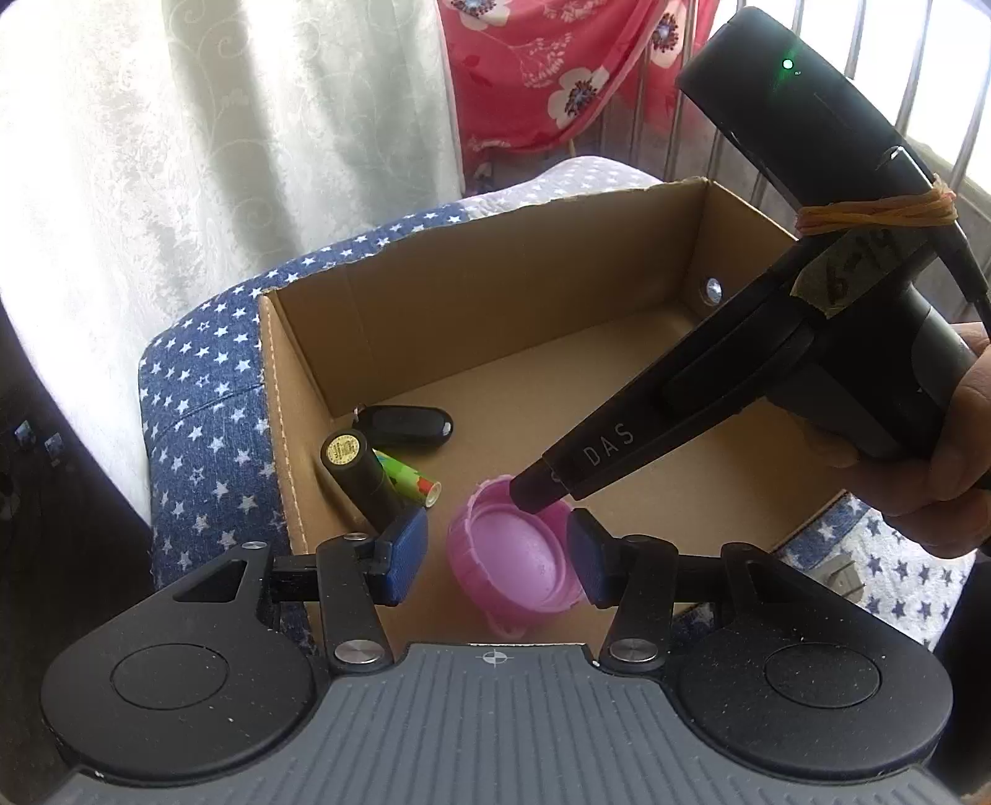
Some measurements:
(1) Which way, right or left, should the blue star-print cushion located at (x=205, y=433) be pushed, as seen from the camera, to bring it to the middle of the picture?
Solution: right
(2) Which side should I shove the blue star-print cushion located at (x=205, y=433) from, right or left, so it slides out of the frame across the closer side edge?
Solution: right
